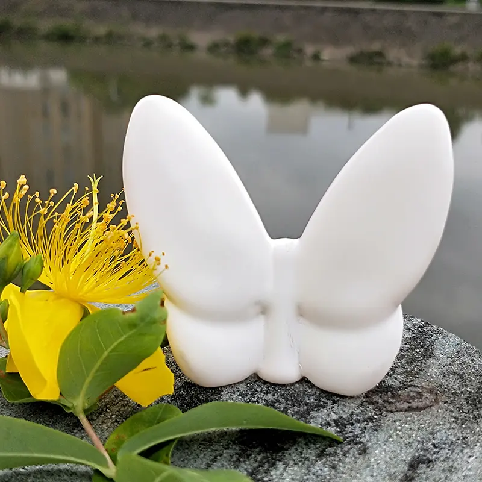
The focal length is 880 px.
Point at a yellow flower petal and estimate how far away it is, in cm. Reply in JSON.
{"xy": [40, 337], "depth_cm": 16.8}
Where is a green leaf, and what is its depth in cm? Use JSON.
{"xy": [219, 422], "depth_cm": 16.8}
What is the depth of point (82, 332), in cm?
15.9
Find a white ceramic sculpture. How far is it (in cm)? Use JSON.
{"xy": [287, 279], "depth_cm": 18.7}
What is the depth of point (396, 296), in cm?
18.4
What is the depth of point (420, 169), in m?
0.171
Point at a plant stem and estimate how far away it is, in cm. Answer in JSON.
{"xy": [96, 440], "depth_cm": 16.5}
